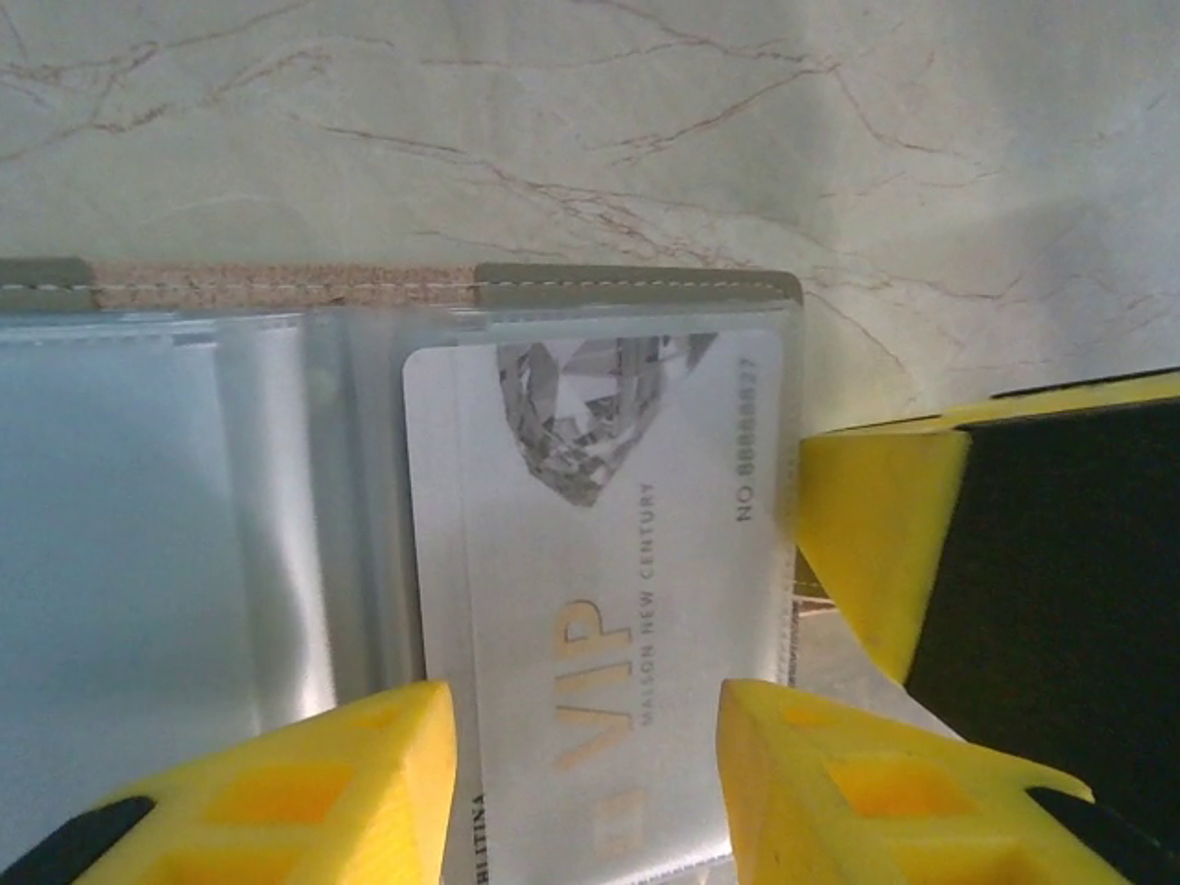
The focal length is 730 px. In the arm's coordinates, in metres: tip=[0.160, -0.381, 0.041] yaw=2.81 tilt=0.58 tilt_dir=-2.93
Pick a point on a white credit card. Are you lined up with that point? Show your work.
White credit card: pixel (594, 554)
Going straight down, the gripper lands at: (546, 682)
Gap right in the picture ≈ 0.007 m
Gap up in the picture ≈ 0.018 m
Picture right, in the arm's axes = (cos(yaw), sin(yaw)) = (cos(2.81), sin(2.81)) = (-0.946, 0.326)
Picture up, in the arm's axes = (-sin(yaw), cos(yaw)) = (-0.326, -0.946)
Move = gap right × picture right + gap up × picture up = 0.007 × (-0.946, 0.326) + 0.018 × (-0.326, -0.946) = (-0.012, -0.015) m
Goal = tip + move = (0.160, -0.381) + (-0.012, -0.015) = (0.148, -0.396) m
Distance to move = √((-0.012)² + (-0.015)²) = 0.019 m
Lined up (within 0.02 m)? 0.019 < 0.02, so yes
